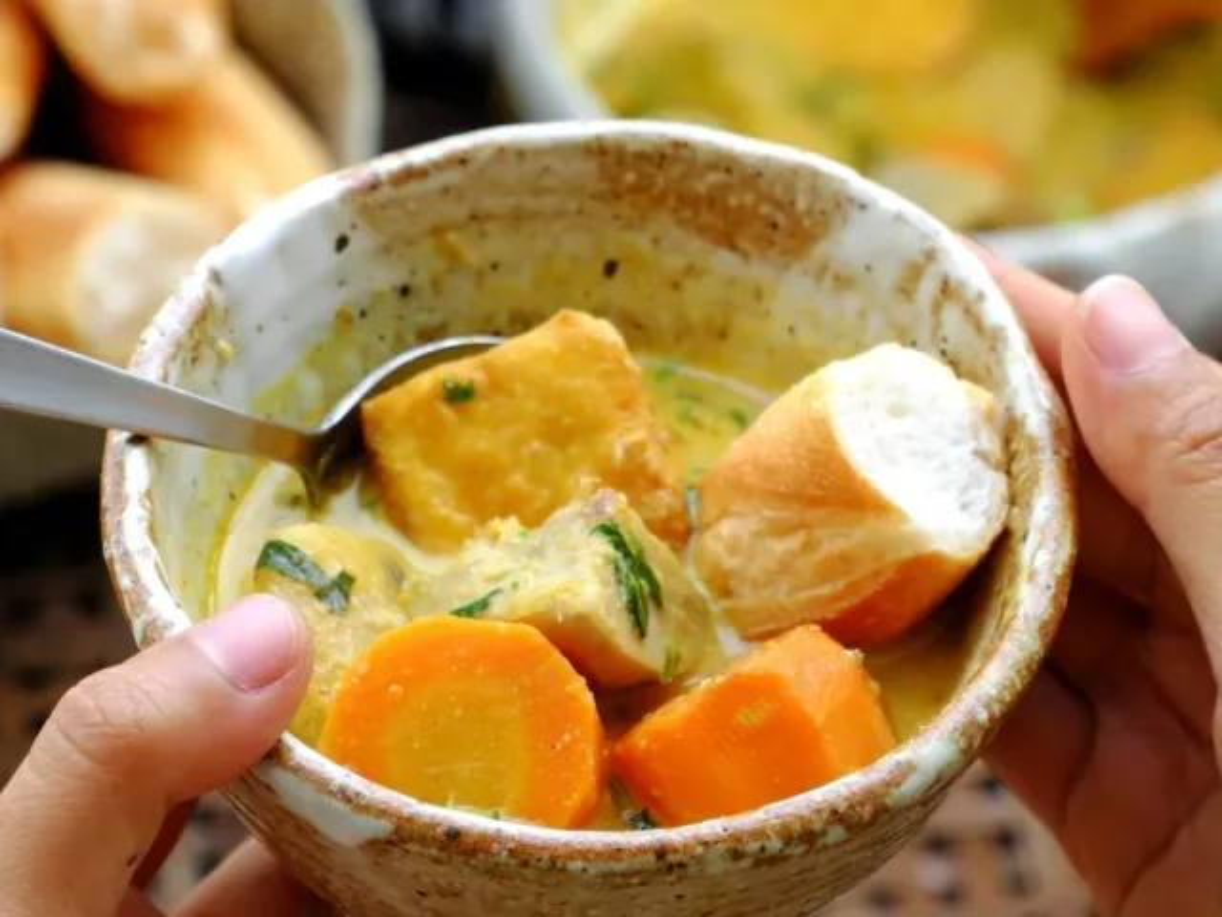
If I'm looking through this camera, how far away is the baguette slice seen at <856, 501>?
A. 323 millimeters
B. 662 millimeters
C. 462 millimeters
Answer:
A
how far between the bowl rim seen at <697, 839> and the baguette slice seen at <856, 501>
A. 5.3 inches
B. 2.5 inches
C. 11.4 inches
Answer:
B
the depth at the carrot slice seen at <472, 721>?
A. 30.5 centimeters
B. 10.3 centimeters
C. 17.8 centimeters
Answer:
A
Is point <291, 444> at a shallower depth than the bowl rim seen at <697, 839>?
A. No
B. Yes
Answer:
A
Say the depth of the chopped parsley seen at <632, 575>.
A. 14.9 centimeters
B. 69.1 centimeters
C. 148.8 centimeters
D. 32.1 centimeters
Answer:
D
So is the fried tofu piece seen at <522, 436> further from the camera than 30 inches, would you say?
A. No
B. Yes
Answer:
A
